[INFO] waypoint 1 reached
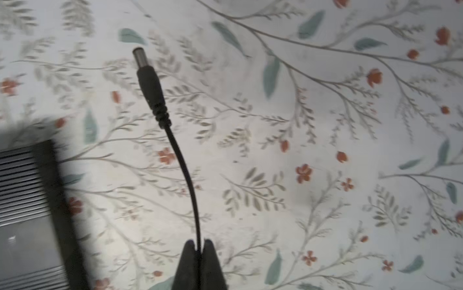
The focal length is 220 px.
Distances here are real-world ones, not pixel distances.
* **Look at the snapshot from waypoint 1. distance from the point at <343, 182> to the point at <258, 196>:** 8 cm
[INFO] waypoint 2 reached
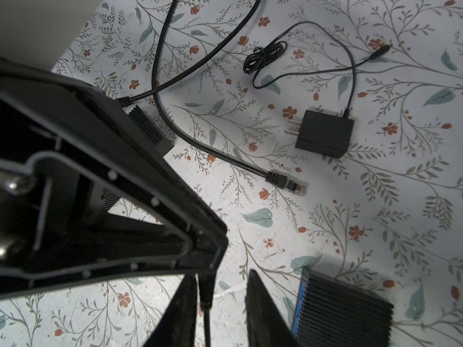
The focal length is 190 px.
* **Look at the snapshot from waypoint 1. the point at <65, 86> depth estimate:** 16 cm
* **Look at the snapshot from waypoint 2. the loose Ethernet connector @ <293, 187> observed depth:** 22 cm
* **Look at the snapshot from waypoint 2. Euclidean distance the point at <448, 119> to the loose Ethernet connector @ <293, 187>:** 17 cm
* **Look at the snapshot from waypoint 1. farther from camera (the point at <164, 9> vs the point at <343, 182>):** the point at <343, 182>
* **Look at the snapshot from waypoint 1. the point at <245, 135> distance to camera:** 20 cm
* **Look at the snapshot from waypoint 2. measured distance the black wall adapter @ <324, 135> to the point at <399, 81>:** 12 cm
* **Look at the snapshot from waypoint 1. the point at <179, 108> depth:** 18 cm
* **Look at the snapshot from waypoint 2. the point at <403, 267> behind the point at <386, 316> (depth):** 3 cm
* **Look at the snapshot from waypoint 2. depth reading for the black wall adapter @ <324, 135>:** 21 cm
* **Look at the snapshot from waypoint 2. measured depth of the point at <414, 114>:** 22 cm
